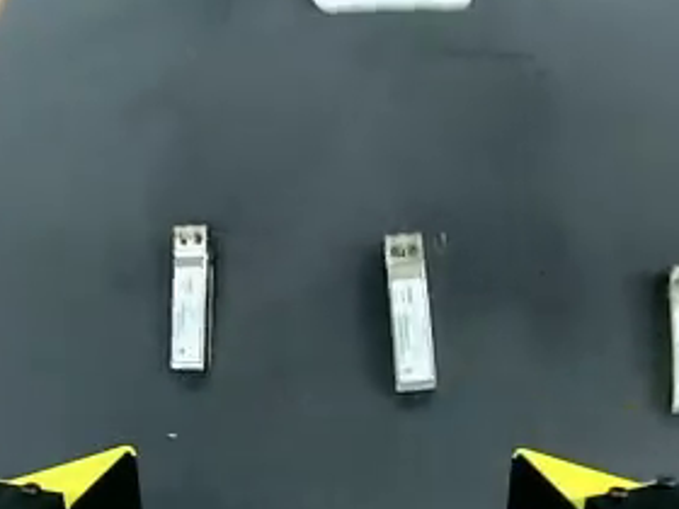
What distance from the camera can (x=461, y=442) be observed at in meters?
0.175

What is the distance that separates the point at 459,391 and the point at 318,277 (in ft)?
0.227

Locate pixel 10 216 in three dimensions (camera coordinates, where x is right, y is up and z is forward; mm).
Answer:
(-169, 21, 223)

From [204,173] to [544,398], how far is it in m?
0.168

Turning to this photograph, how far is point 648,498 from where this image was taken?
6.5 centimetres

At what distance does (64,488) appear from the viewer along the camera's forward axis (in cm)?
7.7

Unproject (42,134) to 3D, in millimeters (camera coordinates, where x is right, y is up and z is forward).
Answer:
(-158, 66, 235)

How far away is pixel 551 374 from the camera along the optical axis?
0.177 m

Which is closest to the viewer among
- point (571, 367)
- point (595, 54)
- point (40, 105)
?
point (571, 367)

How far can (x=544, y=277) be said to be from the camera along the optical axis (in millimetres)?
188

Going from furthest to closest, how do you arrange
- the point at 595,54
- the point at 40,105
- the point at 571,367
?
the point at 40,105
the point at 595,54
the point at 571,367

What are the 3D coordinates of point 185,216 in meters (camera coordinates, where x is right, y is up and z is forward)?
(-0.066, 0.016, 0.212)

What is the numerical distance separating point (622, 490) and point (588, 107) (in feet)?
0.604

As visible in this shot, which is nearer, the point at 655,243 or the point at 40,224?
the point at 655,243

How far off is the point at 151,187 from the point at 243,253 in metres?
0.056

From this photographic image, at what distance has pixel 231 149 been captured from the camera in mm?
218

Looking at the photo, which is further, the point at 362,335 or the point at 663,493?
the point at 362,335

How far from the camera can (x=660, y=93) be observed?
0.204m

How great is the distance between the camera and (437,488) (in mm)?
171

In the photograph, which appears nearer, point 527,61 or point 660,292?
point 660,292

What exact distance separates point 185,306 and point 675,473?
0.687 feet

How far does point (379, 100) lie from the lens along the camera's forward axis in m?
0.216

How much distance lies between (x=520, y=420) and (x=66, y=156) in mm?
239
